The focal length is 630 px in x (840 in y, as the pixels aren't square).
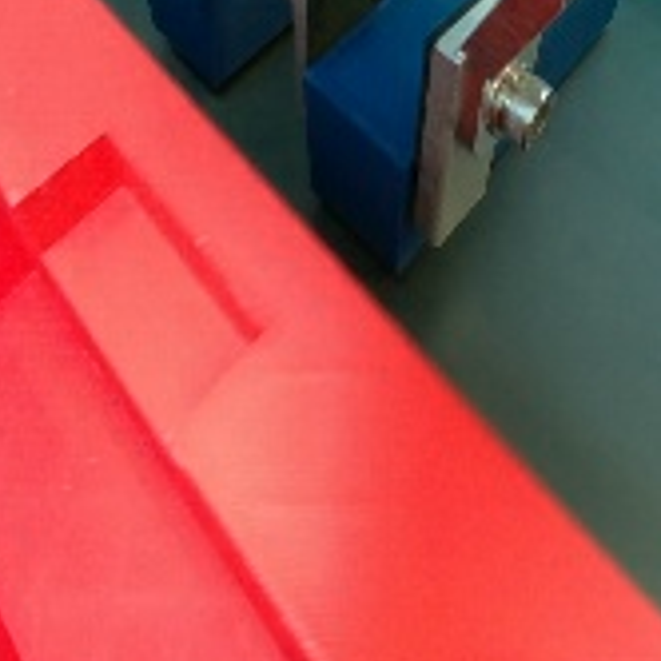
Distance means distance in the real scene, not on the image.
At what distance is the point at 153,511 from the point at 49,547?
0.020m

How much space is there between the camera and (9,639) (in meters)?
0.116

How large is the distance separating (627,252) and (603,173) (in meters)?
0.020

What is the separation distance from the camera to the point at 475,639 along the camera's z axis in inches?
2.78

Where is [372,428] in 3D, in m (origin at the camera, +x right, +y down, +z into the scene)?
(0.005, 0.009, 0.081)

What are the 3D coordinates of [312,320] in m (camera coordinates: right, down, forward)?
(-0.002, -0.001, 0.087)

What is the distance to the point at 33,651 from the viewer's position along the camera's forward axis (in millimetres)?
117

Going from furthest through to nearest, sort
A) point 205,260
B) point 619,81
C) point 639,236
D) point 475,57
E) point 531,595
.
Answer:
1. point 619,81
2. point 639,236
3. point 475,57
4. point 205,260
5. point 531,595

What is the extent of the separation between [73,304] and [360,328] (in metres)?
0.048

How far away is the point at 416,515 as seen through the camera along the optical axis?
3.00 inches

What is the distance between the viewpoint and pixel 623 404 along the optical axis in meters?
0.138

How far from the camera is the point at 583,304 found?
5.86 inches

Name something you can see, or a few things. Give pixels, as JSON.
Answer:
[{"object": "red board", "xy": [89, 360]}]

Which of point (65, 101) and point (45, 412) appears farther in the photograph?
point (45, 412)

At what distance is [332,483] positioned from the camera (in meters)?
0.078

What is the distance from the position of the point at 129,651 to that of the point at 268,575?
0.055 meters

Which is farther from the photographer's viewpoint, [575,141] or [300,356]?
[575,141]

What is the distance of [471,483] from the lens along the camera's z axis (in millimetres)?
77
